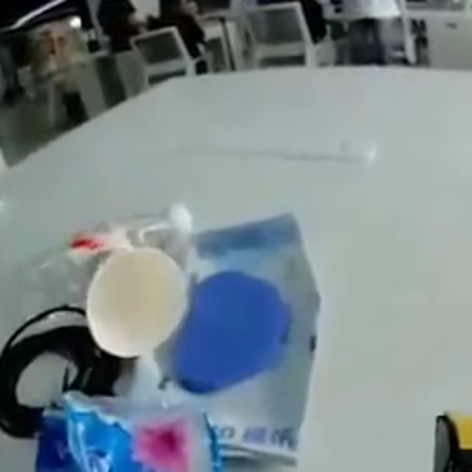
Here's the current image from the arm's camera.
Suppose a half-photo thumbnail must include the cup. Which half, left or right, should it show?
left
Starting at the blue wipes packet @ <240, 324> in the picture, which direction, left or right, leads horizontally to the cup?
left
